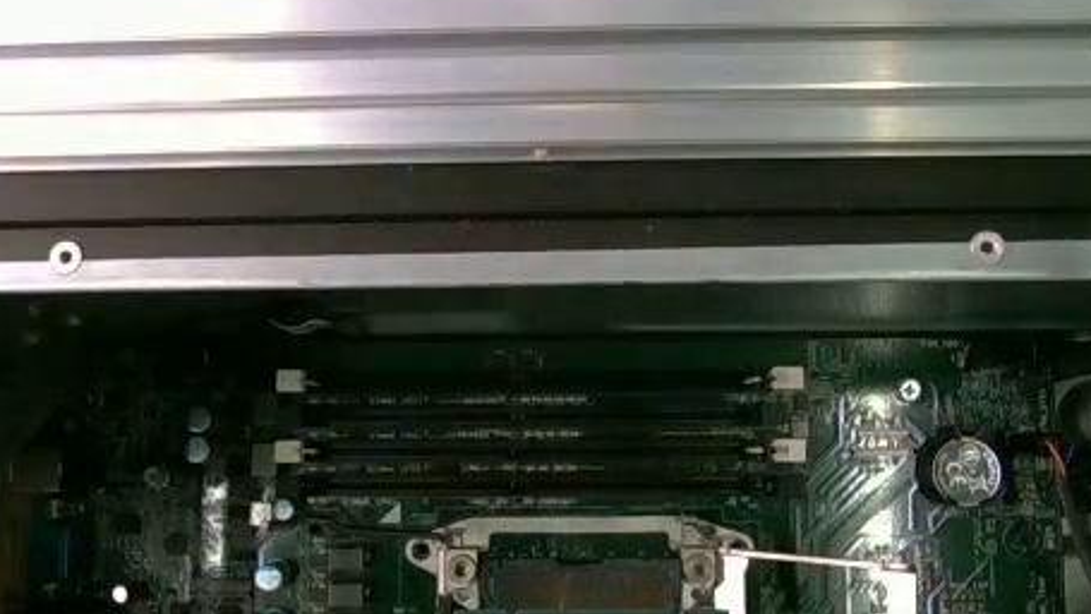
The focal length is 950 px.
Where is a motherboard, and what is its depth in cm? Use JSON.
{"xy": [279, 540], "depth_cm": 28.5}
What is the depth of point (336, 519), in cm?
28.5
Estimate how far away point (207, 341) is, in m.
0.29
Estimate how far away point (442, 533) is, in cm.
28.3
